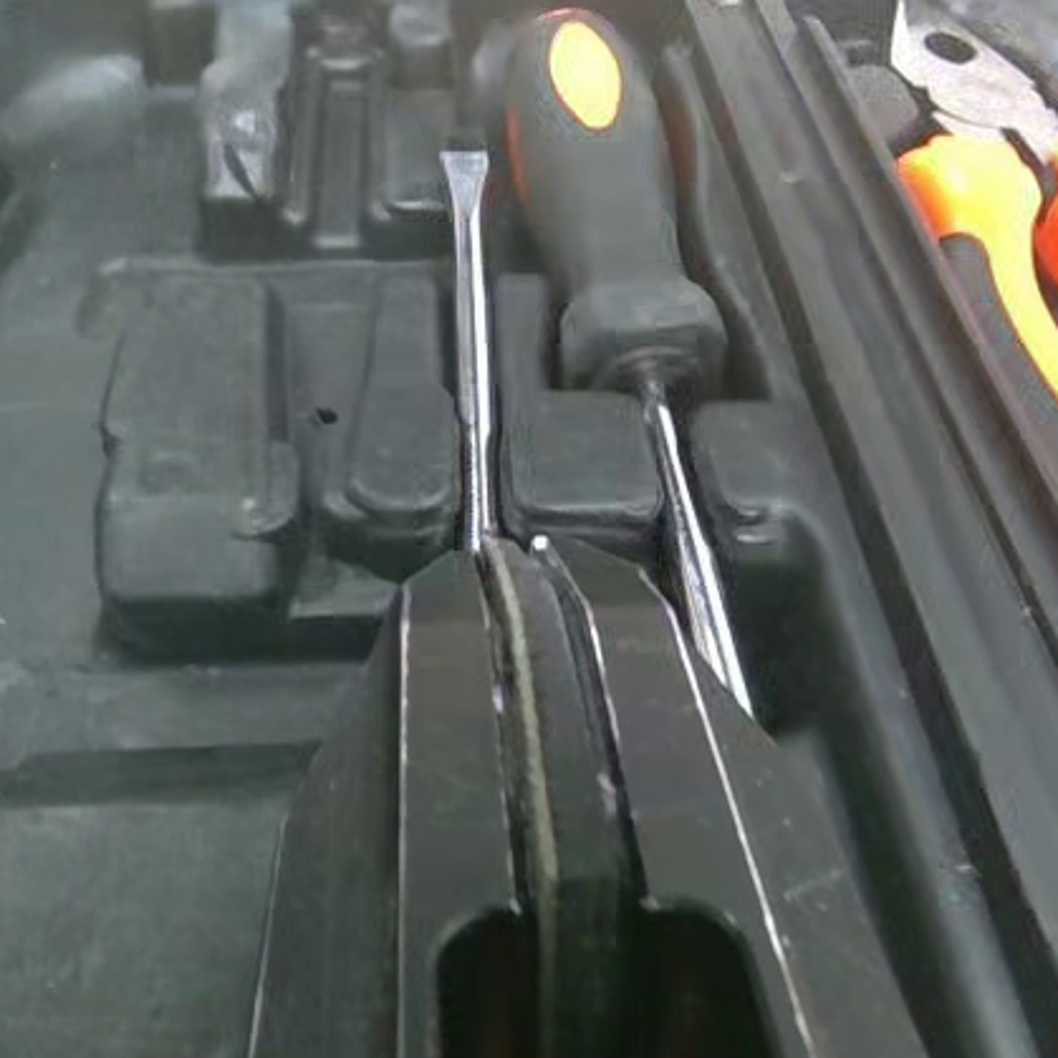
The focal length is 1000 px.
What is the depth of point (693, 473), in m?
0.125
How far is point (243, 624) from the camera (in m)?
0.118
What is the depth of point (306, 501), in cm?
12.6
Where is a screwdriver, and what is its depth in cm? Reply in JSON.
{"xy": [587, 147], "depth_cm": 15.8}
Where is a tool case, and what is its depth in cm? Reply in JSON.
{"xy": [104, 728], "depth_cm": 11.5}
